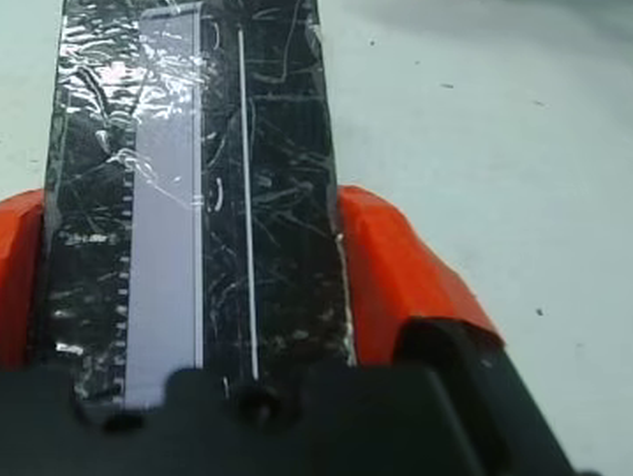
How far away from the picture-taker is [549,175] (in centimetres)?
21.1

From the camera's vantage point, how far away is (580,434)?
0.148 metres

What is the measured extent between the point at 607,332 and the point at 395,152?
0.265 feet

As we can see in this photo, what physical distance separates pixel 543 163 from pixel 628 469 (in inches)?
4.23

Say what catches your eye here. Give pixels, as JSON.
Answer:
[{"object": "lid", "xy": [187, 161]}]

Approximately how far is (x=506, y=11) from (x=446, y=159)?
126 mm

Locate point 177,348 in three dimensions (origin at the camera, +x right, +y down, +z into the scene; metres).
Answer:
(-0.026, 0.021, 0.097)

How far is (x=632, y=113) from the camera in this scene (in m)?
0.258

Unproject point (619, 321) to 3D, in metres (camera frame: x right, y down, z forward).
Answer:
(0.086, 0.025, 0.177)

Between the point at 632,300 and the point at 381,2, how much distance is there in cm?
15.6

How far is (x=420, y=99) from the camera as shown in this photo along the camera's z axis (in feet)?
0.705

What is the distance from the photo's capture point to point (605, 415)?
154 millimetres

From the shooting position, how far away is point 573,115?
0.794 ft

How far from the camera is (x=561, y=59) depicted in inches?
10.62

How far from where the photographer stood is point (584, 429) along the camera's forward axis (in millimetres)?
149
